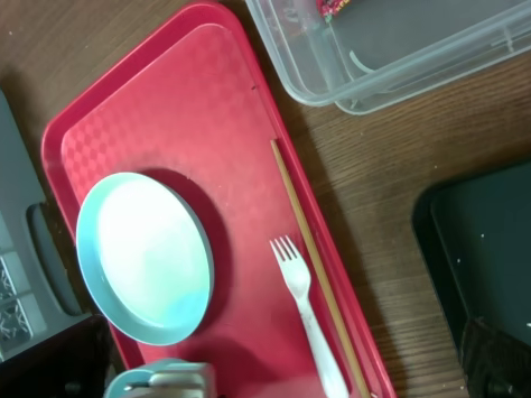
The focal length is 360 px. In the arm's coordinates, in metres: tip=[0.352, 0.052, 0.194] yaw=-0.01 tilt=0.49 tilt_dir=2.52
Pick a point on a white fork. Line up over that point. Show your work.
White fork: at (295, 269)
Spot straight below the gripper: (393, 208)
Offset right in the picture ≈ -0.078 m
Offset up in the picture ≈ -0.059 m
Picture right, in the arm's axes = (cos(yaw), sin(yaw)) = (cos(-0.01), sin(-0.01)) = (1.000, -0.010)
Picture up, in the arm's axes = (-sin(yaw), cos(yaw)) = (0.010, 1.000)
Move = offset right * picture right + offset up * picture up = -0.078 * (1.000, -0.010) + (-0.059) * (0.010, 1.000) = (-0.079, -0.058) m
Target = tip + move = (0.352, 0.052) + (-0.079, -0.058) = (0.273, -0.006) m
Distance to move = sqrt((-0.079)^2 + (-0.058)^2) = 0.098 m
Lined up before moving (within 0.02 m)? 0.098 >= 0.02, so no
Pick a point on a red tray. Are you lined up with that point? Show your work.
Red tray: at (175, 119)
Spot straight below the gripper: (393, 208)
Offset right in the picture ≈ -0.206 m
Offset up in the picture ≈ 0.072 m
Picture right, in the arm's axes = (cos(yaw), sin(yaw)) = (cos(-0.01), sin(-0.01)) = (1.000, -0.010)
Picture up, in the arm's axes = (-sin(yaw), cos(yaw)) = (0.010, 1.000)
Move = offset right * picture right + offset up * picture up = -0.206 * (1.000, -0.010) + 0.072 * (0.010, 1.000) = (-0.205, 0.074) m
Target = tip + move = (0.352, 0.052) + (-0.205, 0.074) = (0.147, 0.126) m
Distance to move = sqrt((-0.205)^2 + 0.074^2) = 0.218 m
Lined up (within 0.02 m)? 0.218 >= 0.02, so no
